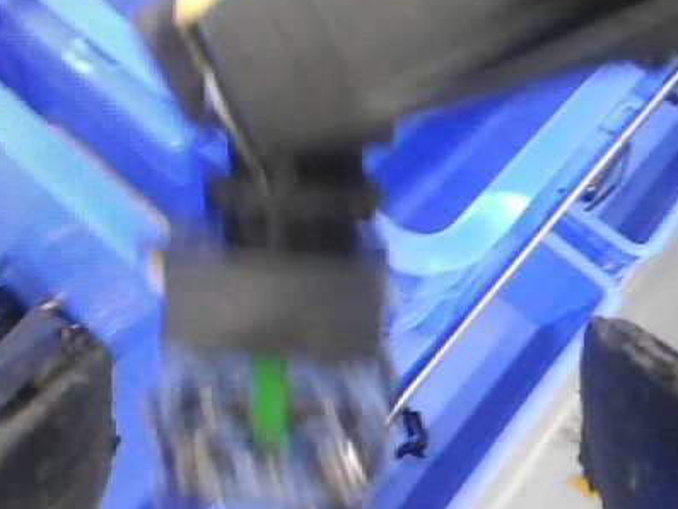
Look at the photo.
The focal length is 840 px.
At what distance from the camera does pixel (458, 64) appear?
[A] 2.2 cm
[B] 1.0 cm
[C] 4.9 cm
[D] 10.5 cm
[D] 10.5 cm
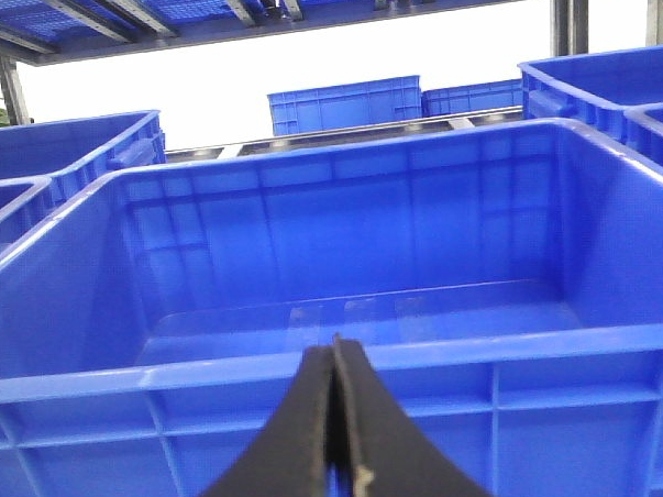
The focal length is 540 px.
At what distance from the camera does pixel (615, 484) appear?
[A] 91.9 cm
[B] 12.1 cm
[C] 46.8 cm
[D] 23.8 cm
[D] 23.8 cm
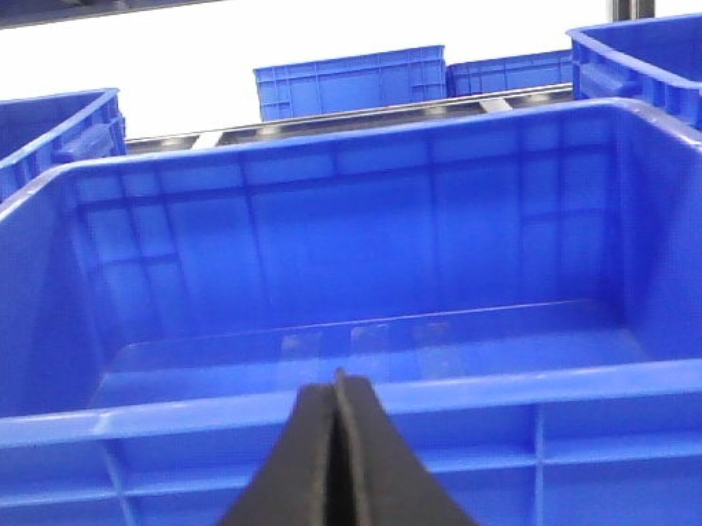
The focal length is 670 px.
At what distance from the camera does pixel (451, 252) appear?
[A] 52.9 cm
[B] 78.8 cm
[A] 52.9 cm
